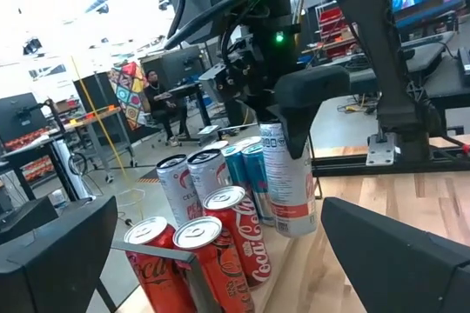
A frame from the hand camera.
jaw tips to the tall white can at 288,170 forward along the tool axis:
222 mm
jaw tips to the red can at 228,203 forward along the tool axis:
196 mm
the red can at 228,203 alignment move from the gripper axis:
28 mm right, 107 mm down
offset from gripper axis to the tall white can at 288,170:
103 mm right, 75 mm down
